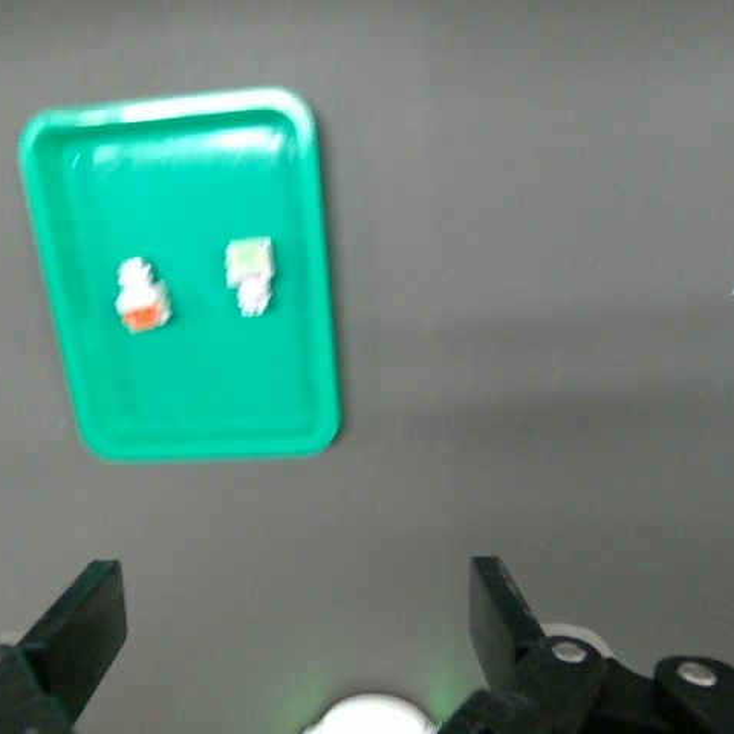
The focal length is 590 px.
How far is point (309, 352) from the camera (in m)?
0.584
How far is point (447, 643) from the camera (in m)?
0.678
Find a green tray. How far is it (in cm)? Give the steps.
Pixel: (159, 182)
Opposite edges: (163, 100), (196, 458)
Size in the image = √((196 − 163)² + (458 − 100)²) = 360 px
Actual size ≈ 33.5 cm
Distance from the camera = focal length × actual size ÷ size in the image = 590 × 33.5 ÷ 360 = 54.9 cm
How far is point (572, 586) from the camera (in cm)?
64.1
